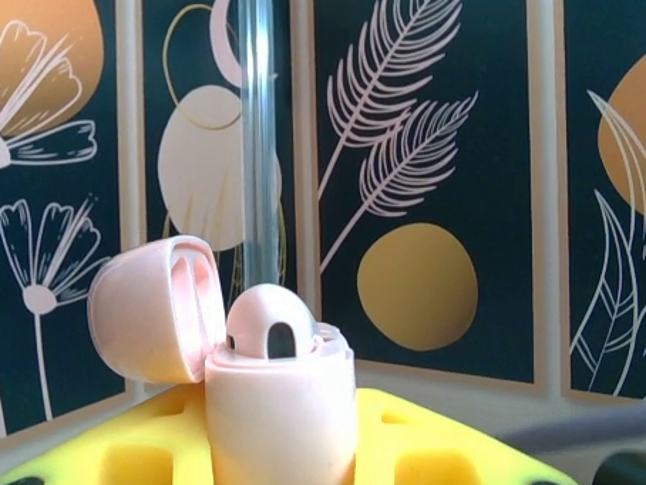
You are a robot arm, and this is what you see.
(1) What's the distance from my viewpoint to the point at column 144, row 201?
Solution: 71.9 cm
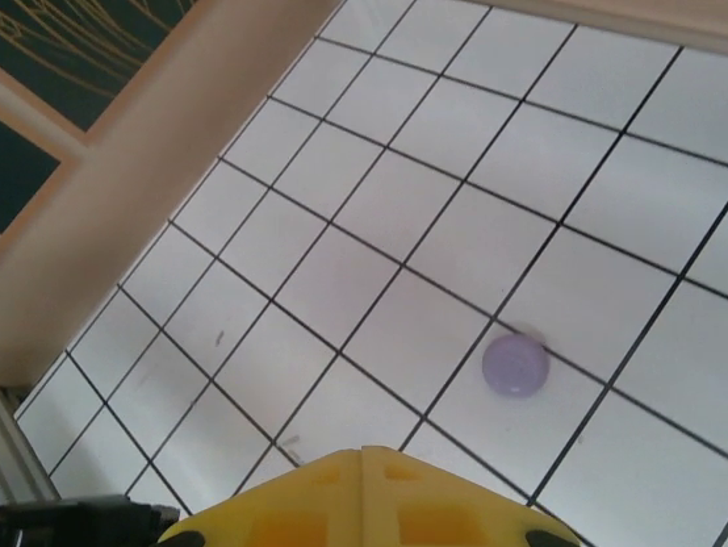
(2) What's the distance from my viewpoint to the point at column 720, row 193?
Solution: 40.7 cm
